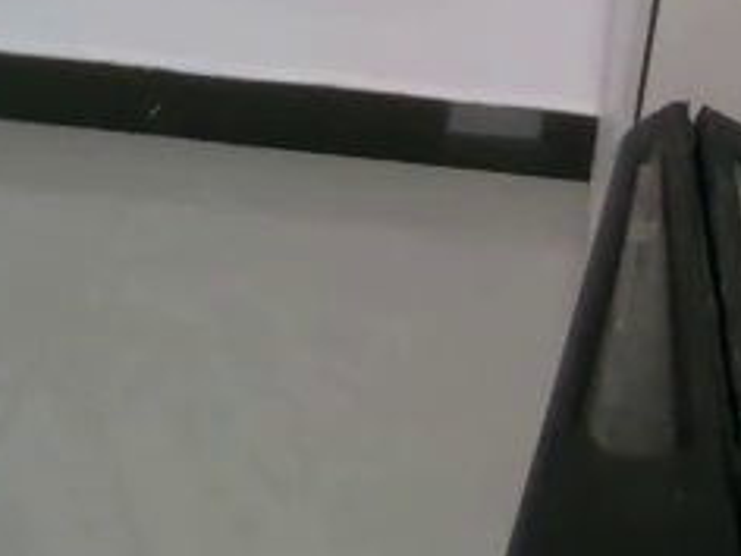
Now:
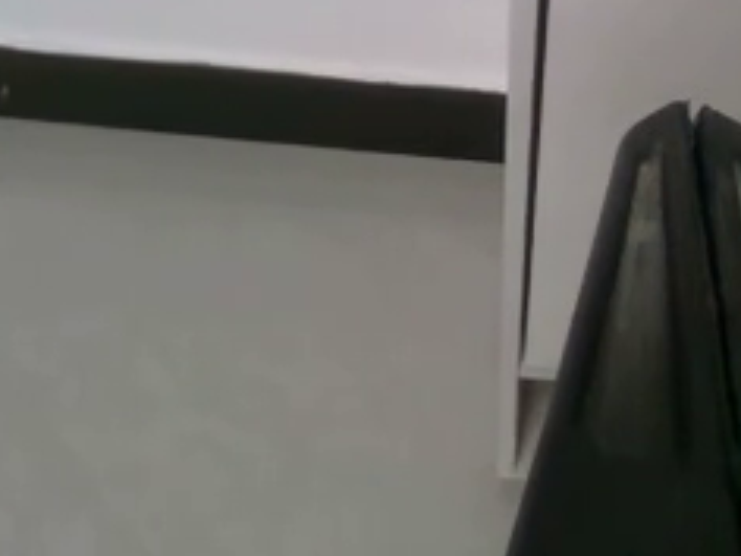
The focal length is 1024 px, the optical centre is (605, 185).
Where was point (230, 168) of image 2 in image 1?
[346, 174]
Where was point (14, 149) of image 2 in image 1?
[166, 158]
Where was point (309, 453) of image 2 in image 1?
[429, 384]
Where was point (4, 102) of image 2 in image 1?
[161, 119]
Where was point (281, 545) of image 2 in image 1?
[412, 449]
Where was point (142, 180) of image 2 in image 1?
[275, 182]
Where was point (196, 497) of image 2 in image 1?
[339, 415]
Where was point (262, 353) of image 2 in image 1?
[384, 310]
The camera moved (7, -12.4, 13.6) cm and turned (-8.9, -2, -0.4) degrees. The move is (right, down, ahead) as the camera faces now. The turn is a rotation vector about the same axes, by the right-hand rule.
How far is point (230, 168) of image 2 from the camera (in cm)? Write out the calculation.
Same point in image 1: (346, 174)
Lens distortion: small
Corrected for the turn = (346, 174) rotated by (8.9, 2, 0.4) degrees = (381, 12)
Disparity in y = 12 - 168 = -156 px
Pixels from centre = 12 - 185 = -173 px
Depth = (focal length * move down - pixels from centre * move ahead) / disparity = (1024 * (-12.4) - (-173) * 13.6) / (-156) = (-12697.6 - (-2352.8)) / (-156) = -10344.8 / (-156) = 66.3 cm
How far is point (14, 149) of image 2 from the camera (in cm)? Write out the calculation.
Same point in image 1: (166, 158)
Lens distortion: small
Corrected for the turn = (166, 158) rotated by (8.9, 2, 0.4) degrees = (202, -5)
Disparity in x = 202 - 14 = 188 px
Pixels from centre = 202 - 605 = -403 px
Depth = (focal length * move right - pixels from centre * move ahead) / disparity = (1024 * 7 - (-403) * 13.6) / 188 = (7168 - (-5480.8)) / 188 = 12648.8 / 188 = 67.3 cm
